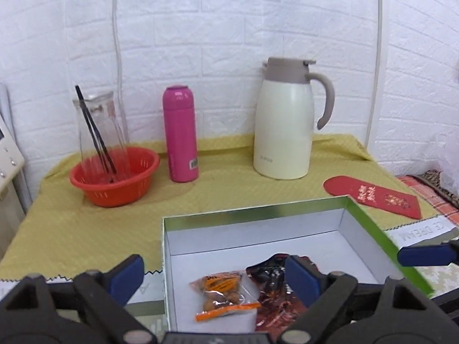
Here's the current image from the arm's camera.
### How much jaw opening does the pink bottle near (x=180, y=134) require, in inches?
2.4 in

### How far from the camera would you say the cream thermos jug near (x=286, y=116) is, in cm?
51.4 cm

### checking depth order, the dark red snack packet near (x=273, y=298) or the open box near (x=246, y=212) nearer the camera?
the dark red snack packet

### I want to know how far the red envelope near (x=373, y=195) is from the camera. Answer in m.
0.505 m

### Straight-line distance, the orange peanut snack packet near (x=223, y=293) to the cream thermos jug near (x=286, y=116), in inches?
14.9 in

